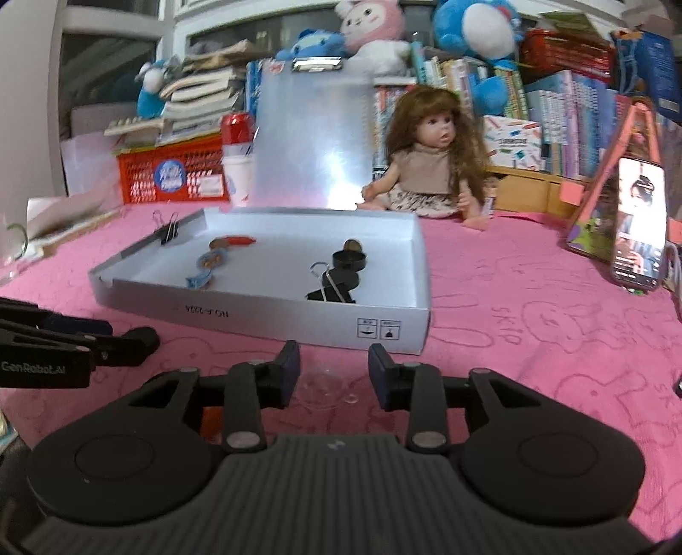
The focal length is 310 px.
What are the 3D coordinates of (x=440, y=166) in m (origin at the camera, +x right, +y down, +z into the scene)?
(0.170, -0.172, 0.484)

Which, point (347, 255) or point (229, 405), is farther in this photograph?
point (347, 255)

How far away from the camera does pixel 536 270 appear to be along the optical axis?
1.058 ft

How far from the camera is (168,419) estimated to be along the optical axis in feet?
0.19

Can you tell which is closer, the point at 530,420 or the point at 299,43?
the point at 530,420

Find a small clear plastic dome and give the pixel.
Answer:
(326, 391)

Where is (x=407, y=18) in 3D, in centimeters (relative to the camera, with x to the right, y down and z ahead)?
(18.0, -64.4, 60.8)

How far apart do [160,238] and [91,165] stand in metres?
0.52

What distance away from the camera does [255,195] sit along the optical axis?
22.20 inches

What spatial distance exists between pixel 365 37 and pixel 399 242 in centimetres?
51.7

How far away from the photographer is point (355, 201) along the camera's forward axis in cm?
54.5

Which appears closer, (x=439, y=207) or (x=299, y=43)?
(x=439, y=207)

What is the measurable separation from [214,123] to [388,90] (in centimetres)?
35.9

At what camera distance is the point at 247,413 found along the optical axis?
6.5 cm

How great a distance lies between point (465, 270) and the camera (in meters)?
0.32

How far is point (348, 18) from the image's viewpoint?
572mm

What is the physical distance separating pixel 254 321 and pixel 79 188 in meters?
0.72

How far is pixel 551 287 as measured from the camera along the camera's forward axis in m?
0.28
